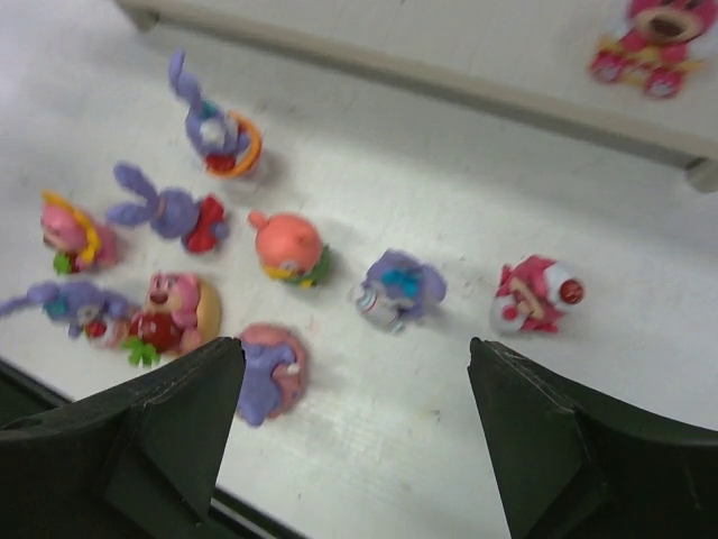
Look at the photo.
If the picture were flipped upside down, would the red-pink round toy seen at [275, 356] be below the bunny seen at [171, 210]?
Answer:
No
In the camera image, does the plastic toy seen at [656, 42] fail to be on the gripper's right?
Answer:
No
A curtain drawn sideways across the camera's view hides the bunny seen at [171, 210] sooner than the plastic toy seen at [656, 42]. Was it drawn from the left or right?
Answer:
Left
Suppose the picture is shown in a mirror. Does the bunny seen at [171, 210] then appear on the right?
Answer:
Yes
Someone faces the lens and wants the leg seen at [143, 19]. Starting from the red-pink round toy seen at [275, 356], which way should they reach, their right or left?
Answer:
Right
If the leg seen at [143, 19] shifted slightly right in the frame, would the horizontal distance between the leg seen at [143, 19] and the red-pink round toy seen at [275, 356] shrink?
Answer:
Yes
